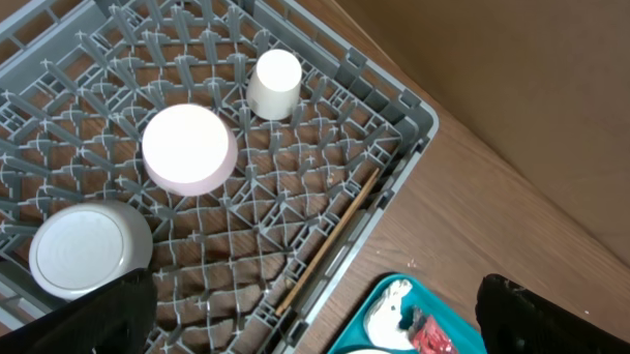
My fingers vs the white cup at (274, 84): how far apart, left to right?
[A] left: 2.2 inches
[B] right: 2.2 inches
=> [A]
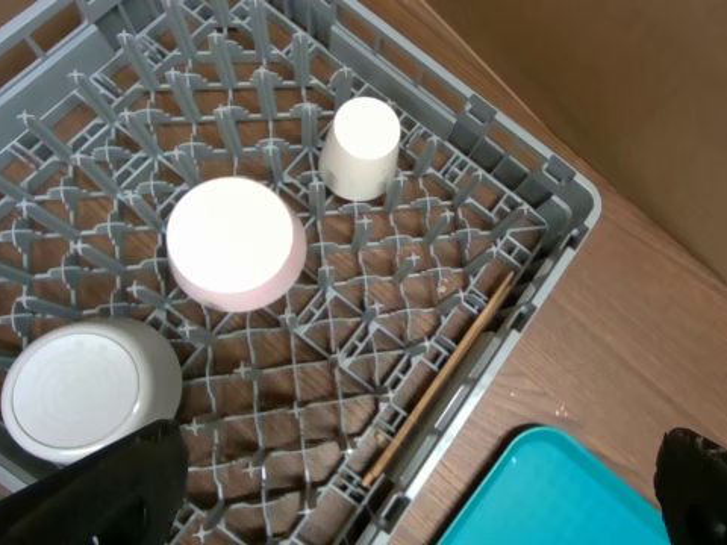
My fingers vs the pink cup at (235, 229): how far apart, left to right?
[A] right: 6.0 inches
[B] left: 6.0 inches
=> [B]
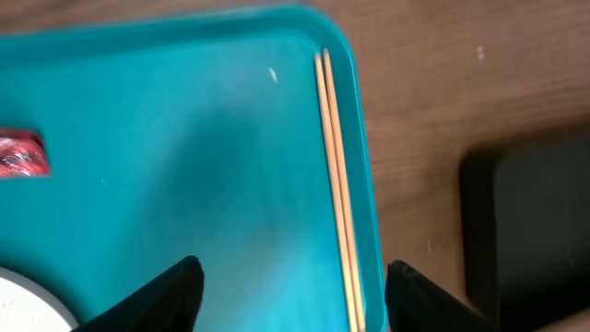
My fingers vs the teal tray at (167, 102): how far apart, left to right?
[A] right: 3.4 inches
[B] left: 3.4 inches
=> [B]
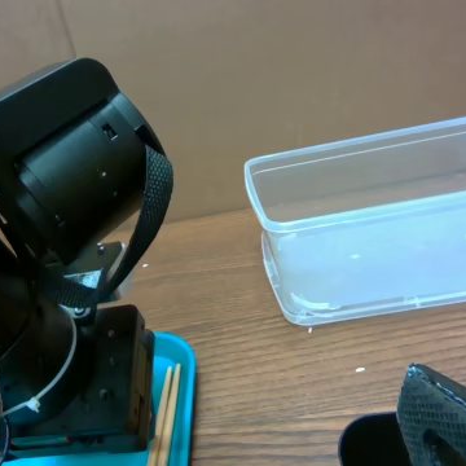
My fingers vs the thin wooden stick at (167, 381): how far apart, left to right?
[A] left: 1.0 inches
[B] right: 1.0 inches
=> [A]
